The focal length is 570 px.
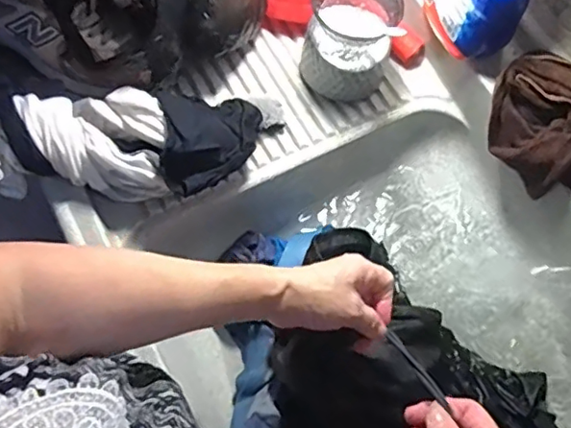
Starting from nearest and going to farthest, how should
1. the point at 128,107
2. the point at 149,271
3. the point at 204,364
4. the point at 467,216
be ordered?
the point at 149,271
the point at 128,107
the point at 204,364
the point at 467,216

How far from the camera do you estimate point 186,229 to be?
2.119 ft

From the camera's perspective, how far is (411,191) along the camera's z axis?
76.4cm

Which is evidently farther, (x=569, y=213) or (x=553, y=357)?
(x=553, y=357)

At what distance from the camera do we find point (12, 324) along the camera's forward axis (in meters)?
0.349

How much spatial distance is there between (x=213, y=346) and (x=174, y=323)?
269 mm

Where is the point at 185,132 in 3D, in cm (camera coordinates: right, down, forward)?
(-10.0, -8.2, 57.3)

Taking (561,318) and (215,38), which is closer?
(215,38)

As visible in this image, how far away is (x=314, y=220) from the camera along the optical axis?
76.1 centimetres

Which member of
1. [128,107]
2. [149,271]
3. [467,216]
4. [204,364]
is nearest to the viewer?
[149,271]

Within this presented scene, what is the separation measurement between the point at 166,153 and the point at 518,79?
0.378m

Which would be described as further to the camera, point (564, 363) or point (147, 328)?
point (564, 363)

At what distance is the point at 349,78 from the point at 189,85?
7.35 inches

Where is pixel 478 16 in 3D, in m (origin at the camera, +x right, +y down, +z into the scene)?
(0.204, -0.209, 0.574)

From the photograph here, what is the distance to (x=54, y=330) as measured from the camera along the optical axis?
37.0cm

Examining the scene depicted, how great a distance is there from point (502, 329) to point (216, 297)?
16.31 inches

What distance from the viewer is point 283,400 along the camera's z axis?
64.0 cm

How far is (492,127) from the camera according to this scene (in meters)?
0.641

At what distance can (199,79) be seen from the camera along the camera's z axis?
66.3 centimetres

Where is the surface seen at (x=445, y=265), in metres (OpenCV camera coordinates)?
(0.208, 0.067, 0.727)

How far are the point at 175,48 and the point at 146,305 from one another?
0.959 ft

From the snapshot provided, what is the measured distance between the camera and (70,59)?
0.581 m

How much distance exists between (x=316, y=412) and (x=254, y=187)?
0.830ft
